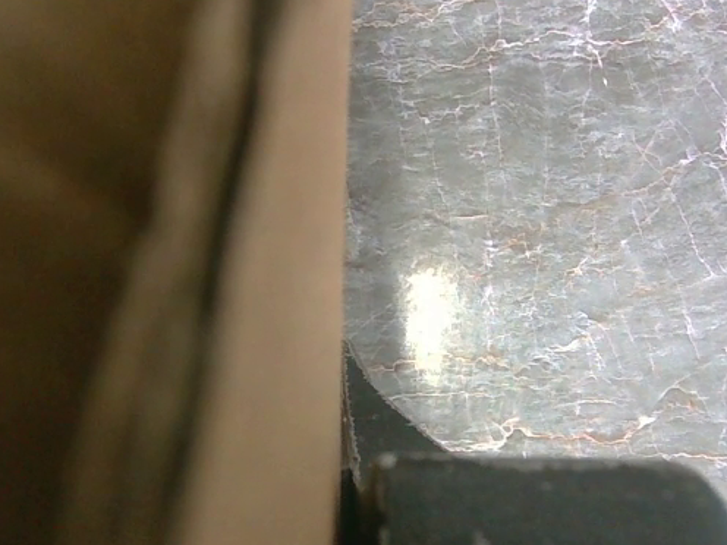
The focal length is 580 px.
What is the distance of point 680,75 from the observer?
0.192 metres

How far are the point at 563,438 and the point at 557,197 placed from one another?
0.278 feet

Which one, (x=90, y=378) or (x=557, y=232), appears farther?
(x=557, y=232)

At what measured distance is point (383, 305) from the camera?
199 mm

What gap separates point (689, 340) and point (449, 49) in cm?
12.9

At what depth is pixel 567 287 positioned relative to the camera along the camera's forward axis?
7.86 inches

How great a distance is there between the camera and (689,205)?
0.647 feet

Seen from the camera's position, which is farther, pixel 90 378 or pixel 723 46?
pixel 723 46

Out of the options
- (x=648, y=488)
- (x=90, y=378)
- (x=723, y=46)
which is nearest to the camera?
(x=648, y=488)

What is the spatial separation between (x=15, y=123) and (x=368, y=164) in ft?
0.381

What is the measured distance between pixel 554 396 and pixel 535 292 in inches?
1.48

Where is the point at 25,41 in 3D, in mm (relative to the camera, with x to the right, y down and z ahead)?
(-112, -77, 183)

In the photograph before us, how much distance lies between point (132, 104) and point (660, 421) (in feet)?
0.692

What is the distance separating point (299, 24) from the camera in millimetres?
191

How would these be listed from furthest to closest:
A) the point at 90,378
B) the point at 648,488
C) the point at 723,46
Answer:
the point at 723,46, the point at 90,378, the point at 648,488

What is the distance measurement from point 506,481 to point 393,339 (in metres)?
0.167

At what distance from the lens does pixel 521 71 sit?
0.191m

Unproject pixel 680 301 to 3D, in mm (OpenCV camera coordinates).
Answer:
(108, 10, 201)

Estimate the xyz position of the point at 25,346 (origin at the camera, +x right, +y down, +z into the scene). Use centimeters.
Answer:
(-10.4, 2.3, 17.0)

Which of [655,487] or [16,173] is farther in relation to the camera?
[16,173]

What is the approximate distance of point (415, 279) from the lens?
0.198 m

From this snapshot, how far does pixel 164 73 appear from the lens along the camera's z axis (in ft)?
0.617

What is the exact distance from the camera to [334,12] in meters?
0.189
